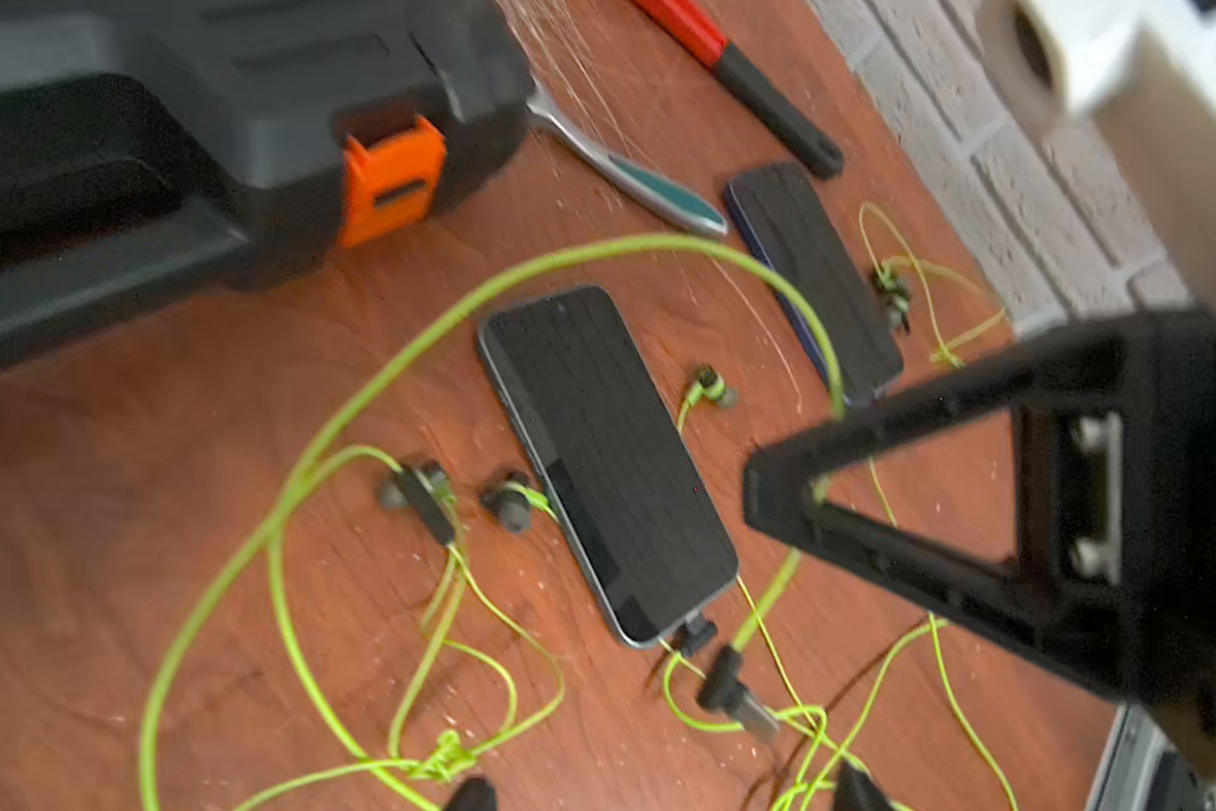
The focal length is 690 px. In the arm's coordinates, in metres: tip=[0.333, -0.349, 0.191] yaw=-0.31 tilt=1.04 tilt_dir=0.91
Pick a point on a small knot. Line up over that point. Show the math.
Small knot: pixel (447, 764)
Spot straight below the gripper: (409, 787)
Error right in the image ≈ 0.011 m
Error up in the image ≈ 0.007 m
Image right, in the arm's axes = (cos(yaw), sin(yaw)) = (cos(-0.31), sin(-0.31)) = (0.952, -0.305)
Image up, in the arm's axes = (-sin(yaw), cos(yaw)) = (0.305, 0.952)
Move = error right · image right + error up · image up = 0.011 · (0.952, -0.305) + 0.007 · (0.305, 0.952) = (0.013, 0.003) m
Goal = tip + move = (0.333, -0.349) + (0.013, 0.003) = (0.346, -0.346) m
Distance to move = √(0.013² + 0.003²) = 0.013 m
Lined up before moving (within 0.02 m)? 0.013 < 0.02, so yes
